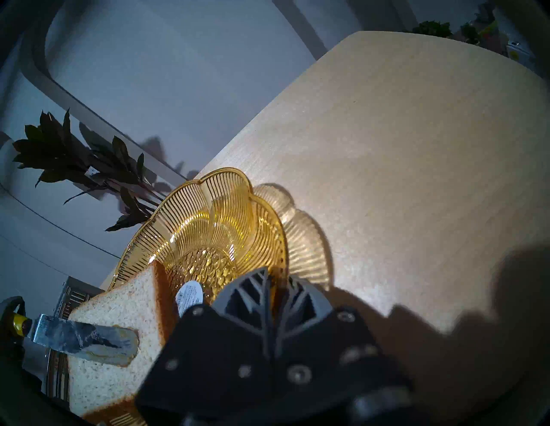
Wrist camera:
the surface at column 158, row 53 or the surface at column 190, row 136 farther away: surface at column 190, row 136
Distance (the surface at column 190, row 136, the surface at column 158, row 53) (centimeters): 58.9
nearer the camera, the surface at column 404, row 245 or the surface at column 140, row 219: surface at column 404, row 245
depth of the surface at column 113, row 187 (centimeters): 132.6
Distance (the surface at column 273, row 268, the surface at column 140, row 219) (centimeters): 156.7
distance from camera to the surface at column 273, row 268 (centimeters): 11.3
the surface at column 413, row 154 observed depth (centimeters): 10.7
